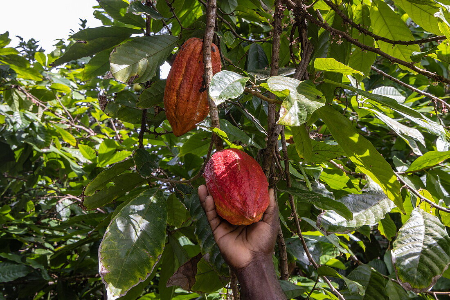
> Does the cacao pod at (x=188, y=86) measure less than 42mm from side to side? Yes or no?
no
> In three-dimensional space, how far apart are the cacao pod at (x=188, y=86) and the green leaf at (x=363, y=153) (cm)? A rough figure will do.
About 33cm.
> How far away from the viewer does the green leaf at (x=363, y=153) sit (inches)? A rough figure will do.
30in.
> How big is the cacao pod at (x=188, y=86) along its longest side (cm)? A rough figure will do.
Around 18cm, longest side.
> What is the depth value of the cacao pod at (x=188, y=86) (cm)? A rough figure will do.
It's roughly 81cm from the lens.
